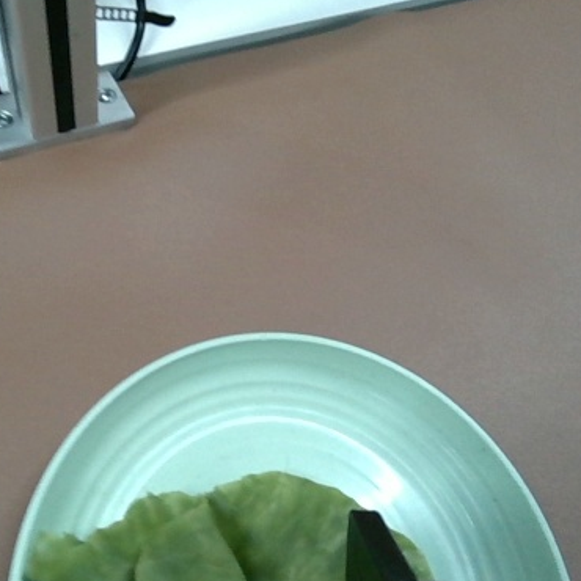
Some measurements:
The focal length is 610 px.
fingertips to the plate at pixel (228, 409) along approach axis	0.095 m
the plate lateral offset from jaws	0.019 m right
the plate height off gripper centerline, wrist view	0.012 m up
